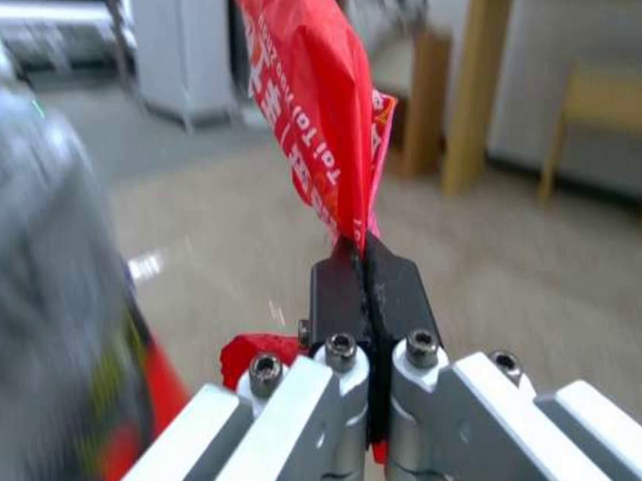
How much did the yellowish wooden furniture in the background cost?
Can't tell from the photo
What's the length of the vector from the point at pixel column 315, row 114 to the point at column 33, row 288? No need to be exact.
167 millimeters.
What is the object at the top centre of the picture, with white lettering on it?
A red plastic wrapper
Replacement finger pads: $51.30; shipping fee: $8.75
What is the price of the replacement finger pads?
$51.30
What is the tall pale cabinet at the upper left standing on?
Floor
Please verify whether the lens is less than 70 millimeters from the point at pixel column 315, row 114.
No.
